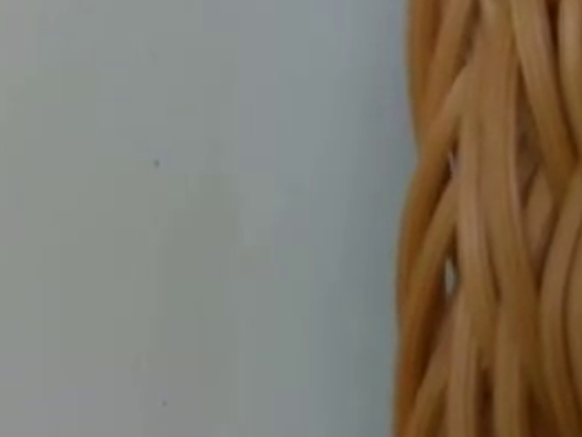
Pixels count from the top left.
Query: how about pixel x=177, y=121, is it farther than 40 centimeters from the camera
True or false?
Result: false
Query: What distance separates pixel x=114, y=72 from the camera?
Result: around 23.4 centimeters
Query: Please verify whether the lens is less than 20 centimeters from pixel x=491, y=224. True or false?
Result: true
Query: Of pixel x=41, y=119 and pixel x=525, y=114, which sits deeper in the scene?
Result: pixel x=41, y=119
